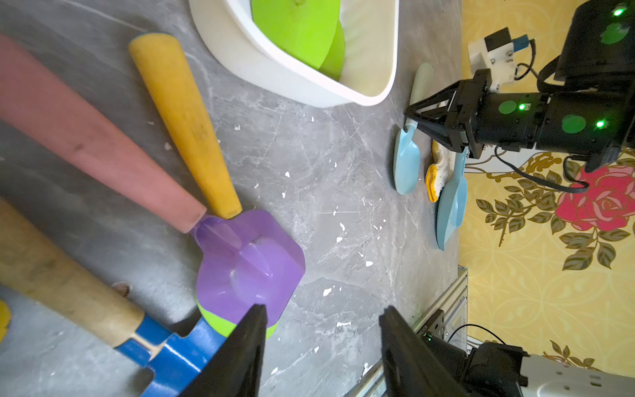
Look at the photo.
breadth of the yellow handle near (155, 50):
2 cm
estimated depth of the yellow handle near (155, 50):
11 cm
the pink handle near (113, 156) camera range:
10 cm
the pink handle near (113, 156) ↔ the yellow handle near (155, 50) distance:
6 cm
